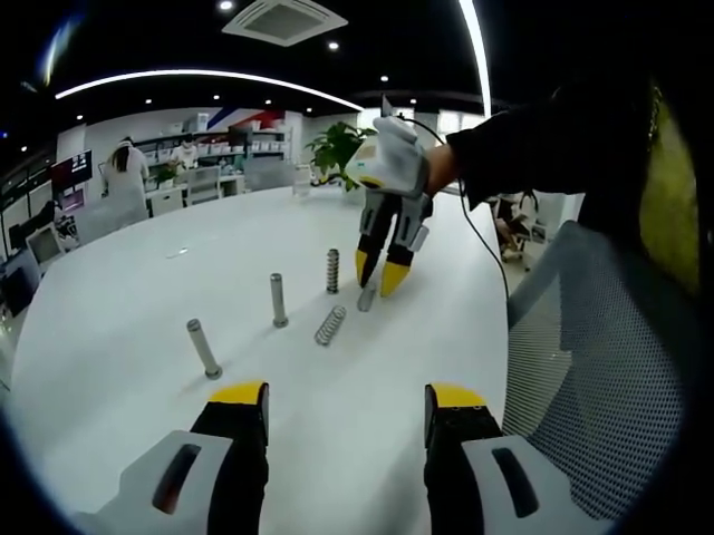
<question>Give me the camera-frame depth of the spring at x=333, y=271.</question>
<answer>11.5 inches.</answer>
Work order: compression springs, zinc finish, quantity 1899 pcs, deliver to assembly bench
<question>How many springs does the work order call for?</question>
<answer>1899 pcs</answer>
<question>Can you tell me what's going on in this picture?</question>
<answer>A hand-held gripper with yellow-tipped fingers reaches for a small metal part on a white table, where metal pins and springs are set out in a busy indoor workspace.</answer>
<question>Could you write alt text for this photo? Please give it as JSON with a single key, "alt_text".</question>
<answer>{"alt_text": "Wide-angle view of a white table with small metal pins and springs, a gripper with yellow fingertips picking at one of them, and an office in the background."}</answer>
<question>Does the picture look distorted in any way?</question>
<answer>Yes, it has a wide-angle, fisheye look with curved lines and dark corners.</answer>
